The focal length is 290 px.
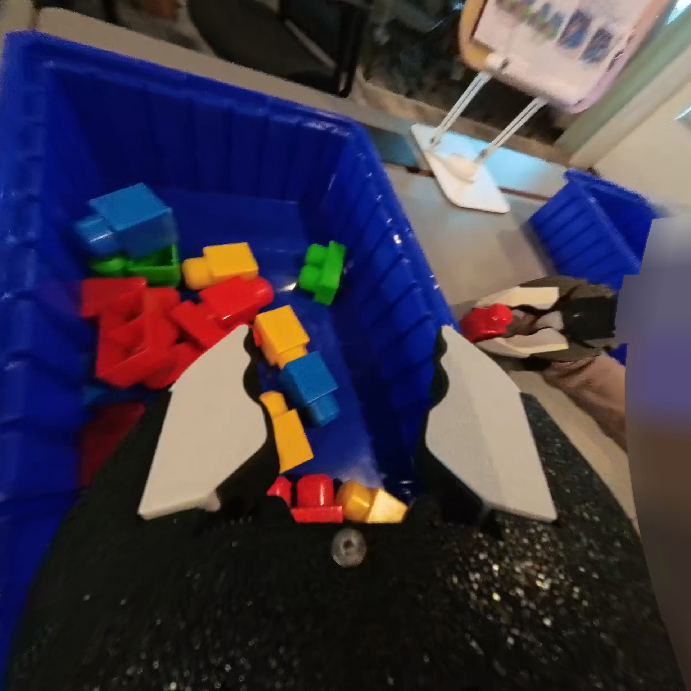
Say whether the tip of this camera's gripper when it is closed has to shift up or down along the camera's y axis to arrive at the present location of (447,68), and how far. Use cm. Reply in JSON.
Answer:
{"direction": "up", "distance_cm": 282.8}

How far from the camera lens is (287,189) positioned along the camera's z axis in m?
0.345

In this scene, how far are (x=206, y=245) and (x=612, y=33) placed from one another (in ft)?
2.187

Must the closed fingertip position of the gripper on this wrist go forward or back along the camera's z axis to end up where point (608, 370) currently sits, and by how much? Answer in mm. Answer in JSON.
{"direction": "forward", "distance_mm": 236}

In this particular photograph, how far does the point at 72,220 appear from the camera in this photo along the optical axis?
0.205m

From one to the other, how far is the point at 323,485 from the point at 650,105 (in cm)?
499.5

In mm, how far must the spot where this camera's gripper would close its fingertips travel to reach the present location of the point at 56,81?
280

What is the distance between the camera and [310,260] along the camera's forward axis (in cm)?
30.7

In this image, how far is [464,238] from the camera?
0.486 meters

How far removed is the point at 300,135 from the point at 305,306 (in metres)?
0.173

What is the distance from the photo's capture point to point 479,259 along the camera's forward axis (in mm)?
474

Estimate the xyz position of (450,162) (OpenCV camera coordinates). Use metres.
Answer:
(0.203, -0.357, 0.564)

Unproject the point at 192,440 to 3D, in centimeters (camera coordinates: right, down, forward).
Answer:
(-3.8, 2.4, 7.2)

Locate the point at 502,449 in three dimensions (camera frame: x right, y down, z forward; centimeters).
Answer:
(3.9, 2.5, 7.1)

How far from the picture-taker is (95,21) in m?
0.373

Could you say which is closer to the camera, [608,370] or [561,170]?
[608,370]

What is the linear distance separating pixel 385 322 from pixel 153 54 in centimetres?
48.2

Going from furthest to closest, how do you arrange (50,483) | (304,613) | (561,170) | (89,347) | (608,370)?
(561,170) → (608,370) → (89,347) → (50,483) → (304,613)

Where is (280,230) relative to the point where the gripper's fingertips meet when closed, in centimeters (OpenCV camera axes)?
(-7.6, -12.4, 19.3)

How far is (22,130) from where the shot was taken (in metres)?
0.171

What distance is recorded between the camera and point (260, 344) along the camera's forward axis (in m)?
0.258

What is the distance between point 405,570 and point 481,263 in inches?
19.86

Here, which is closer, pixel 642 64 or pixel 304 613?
pixel 304 613

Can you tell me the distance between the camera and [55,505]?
0.450 feet

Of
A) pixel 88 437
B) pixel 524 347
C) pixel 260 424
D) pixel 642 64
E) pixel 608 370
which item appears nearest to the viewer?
pixel 260 424

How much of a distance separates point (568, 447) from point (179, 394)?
4.19 inches
